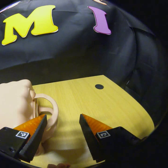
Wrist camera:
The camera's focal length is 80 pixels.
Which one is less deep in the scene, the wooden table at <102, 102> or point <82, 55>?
The wooden table at <102, 102>
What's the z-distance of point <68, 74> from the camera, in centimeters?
Approx. 44.9 centimeters
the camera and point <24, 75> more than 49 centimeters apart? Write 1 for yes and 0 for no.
0
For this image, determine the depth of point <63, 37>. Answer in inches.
Approx. 12.1 inches
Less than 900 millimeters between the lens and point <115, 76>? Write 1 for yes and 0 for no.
1
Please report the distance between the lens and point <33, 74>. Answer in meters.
Approx. 0.345 meters
